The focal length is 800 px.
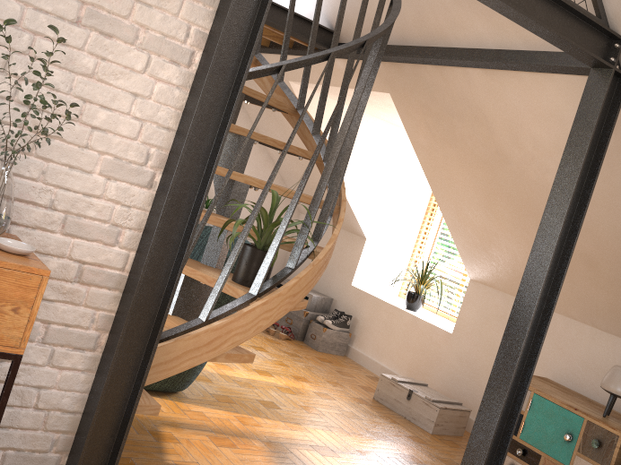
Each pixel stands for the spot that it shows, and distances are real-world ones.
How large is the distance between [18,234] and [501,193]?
3509 mm

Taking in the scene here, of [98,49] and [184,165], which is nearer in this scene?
[98,49]

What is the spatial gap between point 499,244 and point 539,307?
1932 mm

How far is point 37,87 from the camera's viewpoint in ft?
7.14

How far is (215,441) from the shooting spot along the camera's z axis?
4132mm

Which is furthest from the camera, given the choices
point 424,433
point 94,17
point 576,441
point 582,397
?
point 424,433

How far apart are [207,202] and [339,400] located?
2.78 m

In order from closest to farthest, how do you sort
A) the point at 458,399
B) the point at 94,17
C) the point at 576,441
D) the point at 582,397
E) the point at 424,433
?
the point at 94,17 → the point at 576,441 → the point at 582,397 → the point at 424,433 → the point at 458,399

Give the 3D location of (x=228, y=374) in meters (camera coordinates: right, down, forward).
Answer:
(-0.55, 0.96, 5.46)

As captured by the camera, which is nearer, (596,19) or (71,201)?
(71,201)

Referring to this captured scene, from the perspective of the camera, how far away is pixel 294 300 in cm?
342

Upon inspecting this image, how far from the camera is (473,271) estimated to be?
6.26 metres

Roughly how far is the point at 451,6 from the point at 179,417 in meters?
2.72

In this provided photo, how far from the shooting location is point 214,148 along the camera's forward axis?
271 cm

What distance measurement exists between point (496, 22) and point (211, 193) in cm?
437

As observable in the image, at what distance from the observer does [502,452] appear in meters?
3.80

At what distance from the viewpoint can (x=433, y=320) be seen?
272 inches

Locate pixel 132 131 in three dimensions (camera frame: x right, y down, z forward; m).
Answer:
(-0.58, -0.33, 2.60)

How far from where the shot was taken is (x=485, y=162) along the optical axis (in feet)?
16.9

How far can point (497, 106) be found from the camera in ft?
15.4

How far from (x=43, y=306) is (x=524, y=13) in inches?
86.4

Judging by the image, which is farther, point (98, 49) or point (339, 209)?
point (339, 209)

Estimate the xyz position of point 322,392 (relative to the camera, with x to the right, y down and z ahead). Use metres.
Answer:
(0.09, 1.15, 5.80)
